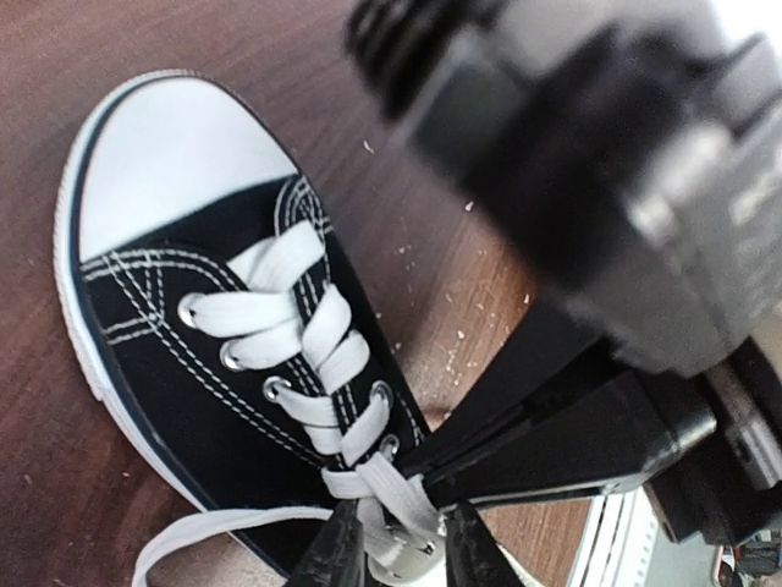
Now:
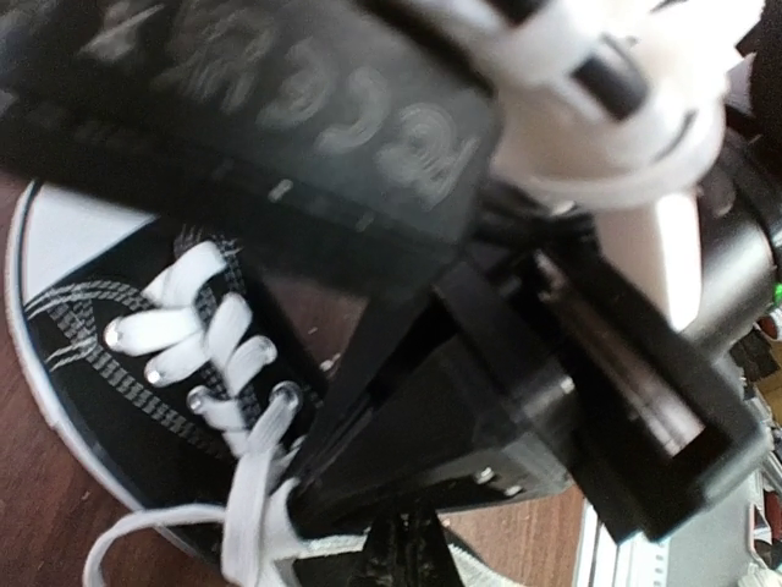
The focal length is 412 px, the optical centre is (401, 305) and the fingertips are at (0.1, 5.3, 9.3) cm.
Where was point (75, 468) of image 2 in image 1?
[116, 444]
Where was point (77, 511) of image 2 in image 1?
[116, 489]
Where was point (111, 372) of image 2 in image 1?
[182, 350]
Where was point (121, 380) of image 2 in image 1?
[192, 360]
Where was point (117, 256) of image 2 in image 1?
[203, 221]
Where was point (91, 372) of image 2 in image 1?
[156, 350]
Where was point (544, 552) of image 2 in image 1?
[548, 555]
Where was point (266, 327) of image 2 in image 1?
[360, 320]
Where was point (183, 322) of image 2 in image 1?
[276, 308]
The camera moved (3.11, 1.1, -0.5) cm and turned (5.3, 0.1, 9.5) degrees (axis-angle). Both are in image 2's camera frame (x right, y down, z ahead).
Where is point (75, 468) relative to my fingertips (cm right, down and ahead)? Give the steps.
In image 1: (116, 444)
Lens distortion: too large to triangulate
Depth ≈ 10.2 cm
Right of the camera ≈ -11.1 cm
Down from the camera ≈ 5.5 cm
Offset = (right, down, depth) - fingertips = (-11.1, 5.5, 10.2) - (0.1, 5.3, 9.3) = (-11.2, 0.2, 0.9) cm
If I closed now, would that point be between the fingertips? no
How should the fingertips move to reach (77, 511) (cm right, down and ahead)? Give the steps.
In image 1: (116, 489)
Lens distortion: too large to triangulate
Depth ≈ 9.7 cm
Right of the camera ≈ -10.9 cm
Down from the camera ≈ 6.9 cm
Offset = (right, down, depth) - fingertips = (-10.9, 6.9, 9.7) - (0.1, 5.3, 9.3) = (-11.0, 1.6, 0.4) cm
If I closed now, would that point be between the fingertips? no
